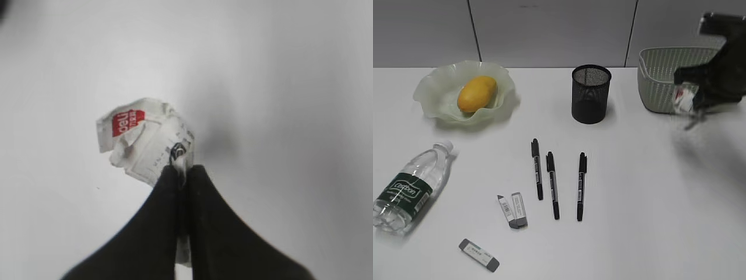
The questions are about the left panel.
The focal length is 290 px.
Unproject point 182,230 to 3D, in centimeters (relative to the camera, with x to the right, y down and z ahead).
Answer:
(-0.2, 4.0, 11.2)

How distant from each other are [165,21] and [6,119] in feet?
0.475

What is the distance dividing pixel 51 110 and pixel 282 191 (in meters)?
0.187

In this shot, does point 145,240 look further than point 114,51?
No

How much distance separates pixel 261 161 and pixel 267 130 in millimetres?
24

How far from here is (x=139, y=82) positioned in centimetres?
21.3

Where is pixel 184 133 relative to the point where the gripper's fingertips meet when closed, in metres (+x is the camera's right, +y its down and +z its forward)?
(0.000, -0.024, 0.008)

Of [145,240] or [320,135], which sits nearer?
[145,240]

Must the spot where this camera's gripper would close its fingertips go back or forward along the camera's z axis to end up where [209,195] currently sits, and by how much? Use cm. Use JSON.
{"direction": "back", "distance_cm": 2.9}

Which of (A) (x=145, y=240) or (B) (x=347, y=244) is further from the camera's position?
(B) (x=347, y=244)

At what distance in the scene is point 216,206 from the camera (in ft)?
0.283

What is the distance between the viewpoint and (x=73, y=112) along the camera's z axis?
22.0 cm

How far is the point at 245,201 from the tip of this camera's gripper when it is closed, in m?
0.113

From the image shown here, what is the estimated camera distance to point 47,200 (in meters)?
0.231

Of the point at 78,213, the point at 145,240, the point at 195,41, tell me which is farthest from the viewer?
the point at 78,213

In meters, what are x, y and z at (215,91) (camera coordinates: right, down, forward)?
(0.021, -0.028, 0.210)

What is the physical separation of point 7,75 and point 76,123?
0.063 metres

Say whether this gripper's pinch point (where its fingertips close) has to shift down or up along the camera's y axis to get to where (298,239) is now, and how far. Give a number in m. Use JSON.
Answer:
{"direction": "down", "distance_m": 0.058}

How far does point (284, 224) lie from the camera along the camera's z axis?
0.220 metres

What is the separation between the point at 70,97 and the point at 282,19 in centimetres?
16.4

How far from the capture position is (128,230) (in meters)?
0.075

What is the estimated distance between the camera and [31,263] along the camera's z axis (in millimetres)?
238

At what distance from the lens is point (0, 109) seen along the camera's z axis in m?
0.224

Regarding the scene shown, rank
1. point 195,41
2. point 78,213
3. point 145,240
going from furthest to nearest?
point 78,213 → point 195,41 → point 145,240

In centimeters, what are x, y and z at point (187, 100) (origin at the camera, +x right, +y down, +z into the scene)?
(0.0, -2.1, 21.3)

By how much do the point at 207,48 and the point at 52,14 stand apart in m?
0.115

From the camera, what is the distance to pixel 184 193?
4.44 inches
